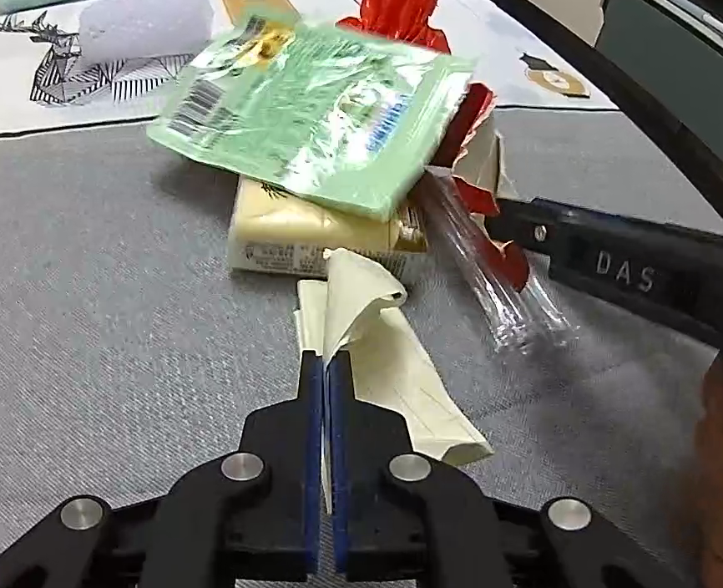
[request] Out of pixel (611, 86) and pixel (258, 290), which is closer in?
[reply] pixel (258, 290)
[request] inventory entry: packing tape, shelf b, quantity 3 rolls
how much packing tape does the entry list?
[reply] 3 rolls
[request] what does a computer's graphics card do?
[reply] it handles the work of drawing images and video for the screen.
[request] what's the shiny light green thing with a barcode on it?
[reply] a plastic packet
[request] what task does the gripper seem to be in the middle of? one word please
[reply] grasping
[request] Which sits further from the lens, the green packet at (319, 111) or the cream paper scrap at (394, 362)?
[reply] the green packet
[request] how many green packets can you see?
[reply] just one
